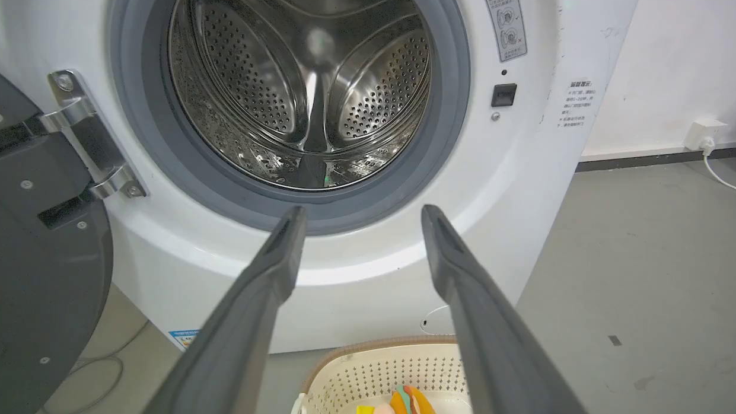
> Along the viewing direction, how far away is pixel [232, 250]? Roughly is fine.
40 centimetres
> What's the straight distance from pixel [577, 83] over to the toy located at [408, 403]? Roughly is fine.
48 centimetres
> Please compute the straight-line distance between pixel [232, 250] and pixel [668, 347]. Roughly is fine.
81 centimetres
